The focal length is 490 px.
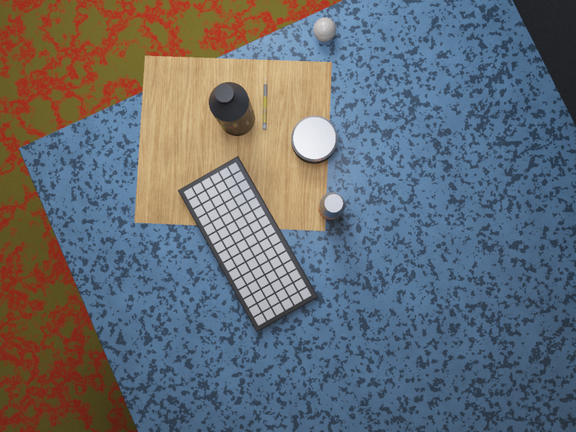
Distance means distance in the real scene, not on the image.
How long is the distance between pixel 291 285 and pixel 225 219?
17.1cm

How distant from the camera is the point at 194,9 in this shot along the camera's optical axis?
1593 mm

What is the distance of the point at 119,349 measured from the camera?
0.910 m

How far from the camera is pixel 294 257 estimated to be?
896 mm

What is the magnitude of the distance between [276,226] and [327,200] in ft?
0.463

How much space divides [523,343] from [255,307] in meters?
0.493

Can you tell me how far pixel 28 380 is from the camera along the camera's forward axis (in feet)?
5.052

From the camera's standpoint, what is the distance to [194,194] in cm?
90.5

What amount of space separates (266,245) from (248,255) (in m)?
0.038

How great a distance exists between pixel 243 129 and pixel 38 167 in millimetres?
405

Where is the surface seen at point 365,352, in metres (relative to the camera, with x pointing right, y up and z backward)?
(0.142, -0.251, -0.898)

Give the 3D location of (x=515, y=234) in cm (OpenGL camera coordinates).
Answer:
(42.2, -3.4, -90.2)

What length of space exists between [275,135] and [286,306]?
1.052 feet

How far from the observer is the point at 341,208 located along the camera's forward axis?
0.817 meters

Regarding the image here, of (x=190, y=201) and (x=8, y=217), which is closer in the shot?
(x=190, y=201)

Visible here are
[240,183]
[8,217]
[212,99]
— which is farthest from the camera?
[8,217]

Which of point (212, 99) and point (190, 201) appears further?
point (190, 201)

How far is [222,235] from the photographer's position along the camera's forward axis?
0.899 m

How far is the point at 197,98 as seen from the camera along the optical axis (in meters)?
0.933

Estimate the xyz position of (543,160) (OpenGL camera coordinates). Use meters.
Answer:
(0.477, 0.103, -0.908)

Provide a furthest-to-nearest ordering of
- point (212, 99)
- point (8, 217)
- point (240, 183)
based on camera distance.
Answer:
point (8, 217), point (240, 183), point (212, 99)

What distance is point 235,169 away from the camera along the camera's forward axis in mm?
906

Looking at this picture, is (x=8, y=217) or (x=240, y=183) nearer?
(x=240, y=183)
